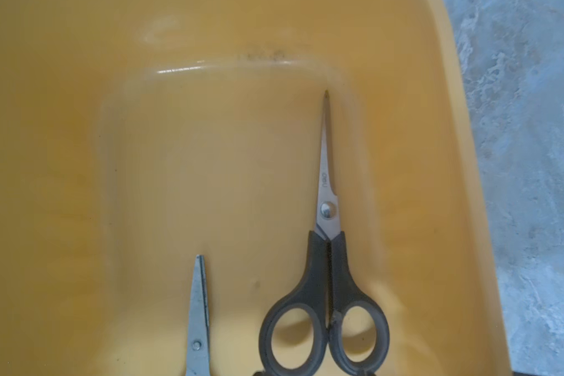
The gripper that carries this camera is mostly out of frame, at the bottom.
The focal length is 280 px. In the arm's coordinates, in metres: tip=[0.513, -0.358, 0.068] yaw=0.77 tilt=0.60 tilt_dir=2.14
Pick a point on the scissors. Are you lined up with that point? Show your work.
Scissors: pixel (325, 292)
Going straight down, the gripper lands at: (311, 345)
Gap right in the picture ≈ 0.008 m
Gap up in the picture ≈ 0.020 m
Picture right, in the arm's axes = (cos(yaw), sin(yaw)) = (cos(0.77), sin(0.77)) = (0.718, 0.696)
Picture up, in the arm's axes = (-sin(yaw), cos(yaw)) = (-0.696, 0.718)
Move = gap right × picture right + gap up × picture up = 0.008 × (0.718, 0.696) + 0.020 × (-0.696, 0.718) = (-0.008, 0.020) m
New position = tip + move = (0.513, -0.358) + (-0.008, 0.020) = (0.505, -0.338) m
Distance to move = √((-0.008)² + 0.020²) = 0.022 m
Lined up (within 0.02 m)? 0.022 ≥ 0.02, so no
